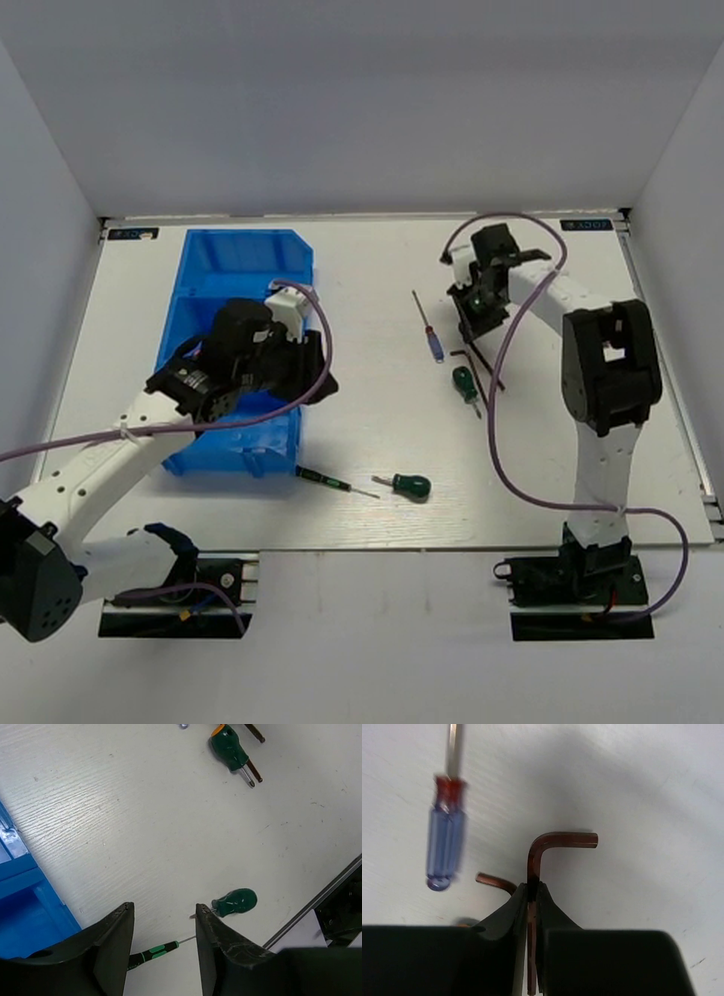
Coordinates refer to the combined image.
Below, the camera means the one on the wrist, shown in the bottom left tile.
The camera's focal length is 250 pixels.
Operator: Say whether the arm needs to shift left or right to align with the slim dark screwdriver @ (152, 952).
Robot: left
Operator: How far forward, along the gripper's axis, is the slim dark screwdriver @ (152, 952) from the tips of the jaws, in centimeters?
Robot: 5.0
